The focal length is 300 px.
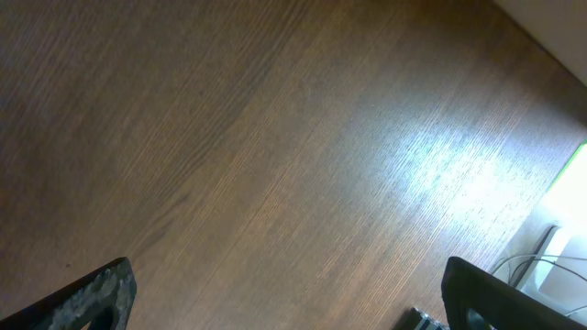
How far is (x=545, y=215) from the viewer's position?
4.263 ft

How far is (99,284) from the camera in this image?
0.077 m

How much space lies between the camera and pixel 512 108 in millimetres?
366

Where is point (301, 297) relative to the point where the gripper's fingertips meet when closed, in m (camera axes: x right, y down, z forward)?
(0.013, 0.129, 0.271)

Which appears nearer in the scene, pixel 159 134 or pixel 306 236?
pixel 159 134

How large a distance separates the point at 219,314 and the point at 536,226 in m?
1.508

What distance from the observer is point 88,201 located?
322 mm

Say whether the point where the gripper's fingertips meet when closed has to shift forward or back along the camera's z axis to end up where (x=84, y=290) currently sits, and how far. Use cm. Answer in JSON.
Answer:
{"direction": "back", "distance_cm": 2.3}

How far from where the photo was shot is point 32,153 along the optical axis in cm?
30.9

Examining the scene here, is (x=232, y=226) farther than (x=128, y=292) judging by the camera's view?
Yes

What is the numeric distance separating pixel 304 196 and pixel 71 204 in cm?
25.5

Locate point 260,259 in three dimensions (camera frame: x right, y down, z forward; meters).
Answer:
(-0.036, 0.114, 0.353)

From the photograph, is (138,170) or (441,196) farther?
(441,196)

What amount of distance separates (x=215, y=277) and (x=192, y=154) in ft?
0.482

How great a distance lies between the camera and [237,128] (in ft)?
1.084

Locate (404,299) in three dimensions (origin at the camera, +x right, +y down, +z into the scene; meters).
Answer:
(0.148, 0.175, 0.383)

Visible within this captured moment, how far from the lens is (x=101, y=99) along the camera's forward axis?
31.0cm

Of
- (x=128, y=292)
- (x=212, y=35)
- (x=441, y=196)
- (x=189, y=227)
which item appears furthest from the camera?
(x=441, y=196)

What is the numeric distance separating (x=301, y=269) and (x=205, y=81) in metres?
0.245

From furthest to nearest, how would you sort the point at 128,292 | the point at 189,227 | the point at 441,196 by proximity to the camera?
the point at 441,196 > the point at 189,227 > the point at 128,292

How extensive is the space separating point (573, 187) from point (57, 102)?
1789 mm

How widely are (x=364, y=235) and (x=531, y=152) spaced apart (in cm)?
24.0

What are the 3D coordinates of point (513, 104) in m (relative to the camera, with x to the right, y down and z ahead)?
(0.275, -0.074, 0.365)

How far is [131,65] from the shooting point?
31.0 cm

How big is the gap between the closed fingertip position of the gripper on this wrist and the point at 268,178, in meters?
0.249

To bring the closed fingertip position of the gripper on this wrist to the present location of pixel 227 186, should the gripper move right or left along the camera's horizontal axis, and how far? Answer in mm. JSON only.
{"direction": "left", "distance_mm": 71}

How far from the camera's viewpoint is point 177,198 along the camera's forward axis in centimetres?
33.3
